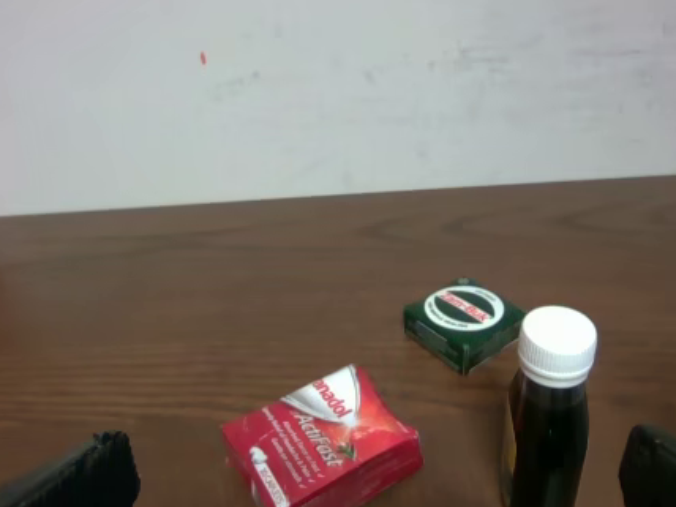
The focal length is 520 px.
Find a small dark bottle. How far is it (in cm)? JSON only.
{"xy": [545, 431], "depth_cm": 21.7}
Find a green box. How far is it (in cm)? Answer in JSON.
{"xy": [461, 321], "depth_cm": 35.7}
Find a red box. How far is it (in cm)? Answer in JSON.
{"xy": [321, 447], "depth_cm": 26.2}
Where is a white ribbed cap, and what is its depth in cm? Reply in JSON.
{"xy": [556, 332], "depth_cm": 20.7}
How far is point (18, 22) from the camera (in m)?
0.555
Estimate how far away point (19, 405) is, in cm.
36.2
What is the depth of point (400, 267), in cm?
47.3
